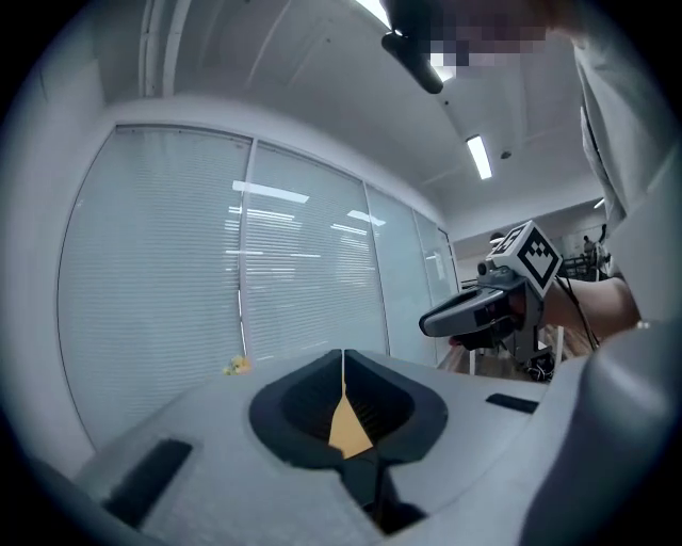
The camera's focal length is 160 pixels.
Input: From the camera, how far is the point at x=303, y=255? (in m) Number only.
Output: 0.99
Input: From the camera, how far is the point at x=435, y=291? (in m) Number only.
Output: 2.21
Input: From the camera, how far is the point at x=256, y=317? (in m) Number only.
Output: 0.75
Input: From the camera, how far is the point at x=291, y=194? (in m) Number only.
Output: 1.01
Input: From the camera, how far is the point at x=470, y=231? (in m) Number only.
Output: 3.20
Input: From the camera, how far is the point at x=375, y=254? (in m) Number only.
Output: 1.44
Input: Can you tell how far the point at x=379, y=351 is from the camera? (in m) Number only.
Output: 1.24
